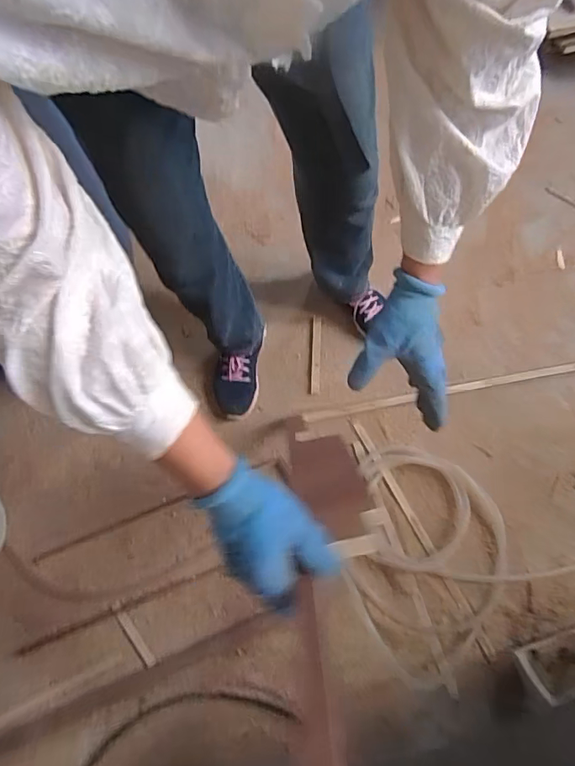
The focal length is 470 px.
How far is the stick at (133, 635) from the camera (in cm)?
93.0
